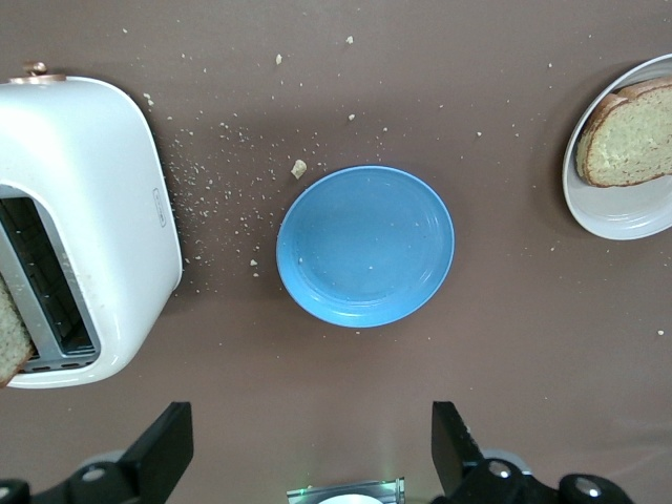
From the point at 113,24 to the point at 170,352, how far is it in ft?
1.192

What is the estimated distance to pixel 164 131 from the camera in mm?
397

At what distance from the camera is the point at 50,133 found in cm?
25.2

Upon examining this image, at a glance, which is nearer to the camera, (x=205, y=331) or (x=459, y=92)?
(x=459, y=92)

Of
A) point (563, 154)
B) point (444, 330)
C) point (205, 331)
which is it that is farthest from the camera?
point (444, 330)

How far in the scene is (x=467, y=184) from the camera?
451 millimetres

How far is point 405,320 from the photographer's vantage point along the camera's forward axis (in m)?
0.527

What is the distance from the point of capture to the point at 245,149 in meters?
0.412

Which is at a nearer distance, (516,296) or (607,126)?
(607,126)

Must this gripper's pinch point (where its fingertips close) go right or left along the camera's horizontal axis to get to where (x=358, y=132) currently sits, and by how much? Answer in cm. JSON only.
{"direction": "right", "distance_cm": 3.0}

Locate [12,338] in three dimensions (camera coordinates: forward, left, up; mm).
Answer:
(294, 239, -60)

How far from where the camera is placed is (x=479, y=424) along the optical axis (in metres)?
0.629

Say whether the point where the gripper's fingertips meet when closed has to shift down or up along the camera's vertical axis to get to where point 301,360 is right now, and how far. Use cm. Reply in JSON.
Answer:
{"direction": "down", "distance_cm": 7.6}

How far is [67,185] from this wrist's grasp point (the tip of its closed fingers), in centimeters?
22.0

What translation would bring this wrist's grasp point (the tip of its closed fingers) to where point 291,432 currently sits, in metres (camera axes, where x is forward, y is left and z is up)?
(0.435, 0.061, -0.197)

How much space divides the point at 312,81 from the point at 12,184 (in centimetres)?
25.7

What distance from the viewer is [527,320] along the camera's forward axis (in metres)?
0.545

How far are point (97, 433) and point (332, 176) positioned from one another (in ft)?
1.619

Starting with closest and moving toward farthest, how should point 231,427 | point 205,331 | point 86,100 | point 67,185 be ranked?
1. point 67,185
2. point 86,100
3. point 205,331
4. point 231,427

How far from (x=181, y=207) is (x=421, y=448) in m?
0.511

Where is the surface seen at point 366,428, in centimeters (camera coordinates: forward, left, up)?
(61.0, -4.1, -25.9)

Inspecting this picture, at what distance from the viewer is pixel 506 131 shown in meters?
0.429

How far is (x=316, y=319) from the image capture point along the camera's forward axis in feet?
1.684

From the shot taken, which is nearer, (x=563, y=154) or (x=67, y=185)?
(x=67, y=185)

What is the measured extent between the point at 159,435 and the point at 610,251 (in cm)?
55.5

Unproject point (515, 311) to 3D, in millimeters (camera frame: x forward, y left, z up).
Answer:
(537, -232, -73)

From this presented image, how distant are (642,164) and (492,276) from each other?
0.197m
